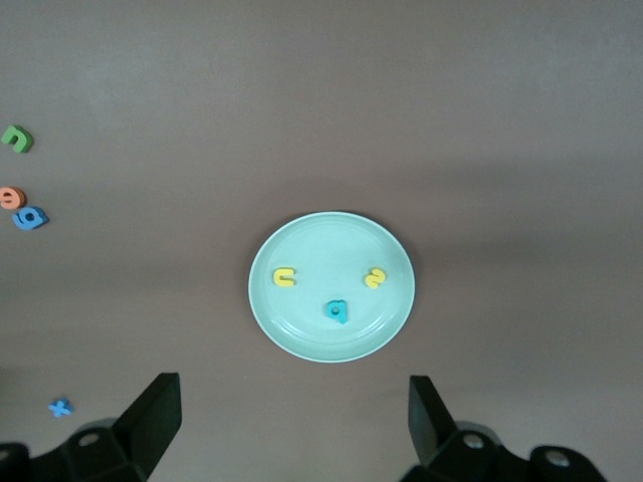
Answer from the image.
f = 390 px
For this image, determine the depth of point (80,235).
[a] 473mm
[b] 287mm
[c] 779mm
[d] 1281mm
a
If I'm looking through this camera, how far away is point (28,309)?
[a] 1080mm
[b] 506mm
b
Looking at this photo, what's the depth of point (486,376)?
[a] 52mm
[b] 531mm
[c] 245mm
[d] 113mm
b
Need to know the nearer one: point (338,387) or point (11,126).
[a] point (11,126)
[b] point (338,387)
a
